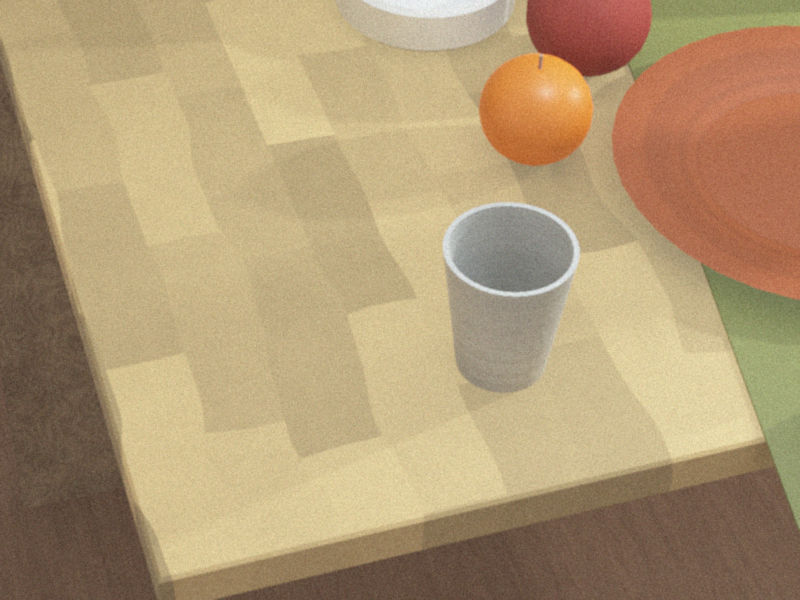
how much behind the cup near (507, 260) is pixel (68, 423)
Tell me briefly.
Something like 1.0 metres.
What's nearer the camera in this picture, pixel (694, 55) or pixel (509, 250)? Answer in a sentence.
That's pixel (509, 250).
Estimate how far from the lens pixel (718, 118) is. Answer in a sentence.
The camera is 1.3 metres from pixel (718, 118).
